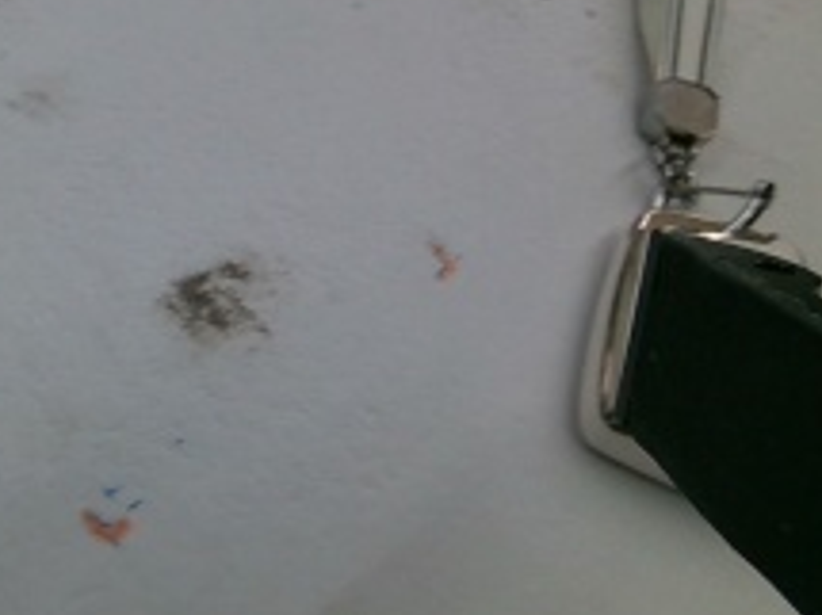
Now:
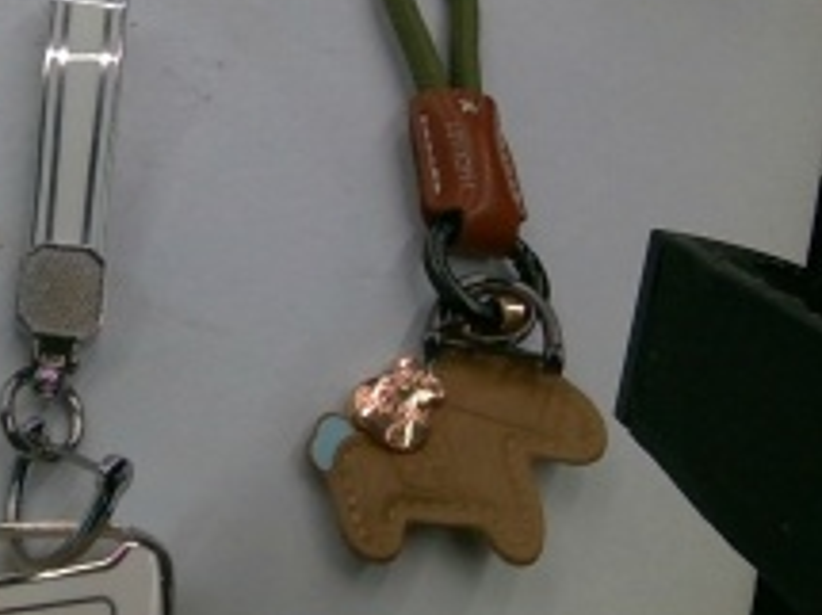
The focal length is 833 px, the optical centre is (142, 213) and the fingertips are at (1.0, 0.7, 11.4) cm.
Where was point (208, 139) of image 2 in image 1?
[767, 59]
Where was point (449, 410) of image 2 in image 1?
out of view
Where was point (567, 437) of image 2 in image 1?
out of view
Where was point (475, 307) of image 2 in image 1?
out of view
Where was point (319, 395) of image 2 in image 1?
out of view
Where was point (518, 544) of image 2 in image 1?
out of view
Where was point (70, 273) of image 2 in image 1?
[692, 98]
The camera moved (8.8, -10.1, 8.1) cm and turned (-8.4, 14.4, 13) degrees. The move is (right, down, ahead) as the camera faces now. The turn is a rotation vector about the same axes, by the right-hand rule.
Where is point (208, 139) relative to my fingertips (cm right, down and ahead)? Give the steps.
Same point in image 1: (767, 59)
Lens distortion: small
With the camera's turn undone = (767, 59) rotated by (8.4, -14.4, -13) degrees = (451, -146)
Shift in y = -146 - 139 = -285 px
Pixels from centre = -146 - 213 = -359 px
Depth = (focal length * move down - pixels from centre * move ahead) / shift = (833 * (-10.1) - (-359) * 8.1) / (-285) = (-8413.3 - (-2907.9)) / (-285) = -5505.4 / (-285) = 19.3 cm
Right of the camera = (x - centre x) * depth / focal length = (208 - 142) * 19.3 / 833 = 1.5 cm
Down from the camera = (y - centre y) * depth / focal length = (139 - 213) * 19.3 / 833 = -1.7 cm
Offset = (right, down, depth) - fingertips = (1.5, -1.7, 19.3) - (1.0, 0.7, 11.4) = (0.5, -2.4, 7.9) cm
Between the fingers? no
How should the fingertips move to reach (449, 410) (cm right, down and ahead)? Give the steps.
Same point in image 1: out of view, so can't triangulate
Estimated depth ≈ 15.6 cm
Right of the camera = (x - centre x) * depth / focal length = (449 - 142) * 15.6 / 833 = 5.7 cm
Down from the camera = (y - centre y) * depth / focal length = (410 - 213) * 15.6 / 833 = 3.7 cm
Offset = (right, down, depth) - fingertips = (5.7, 3.7, 15.6) - (1.0, 0.7, 11.4) = (4.7, 3.0, 4.2) cm
Between the fingers? no
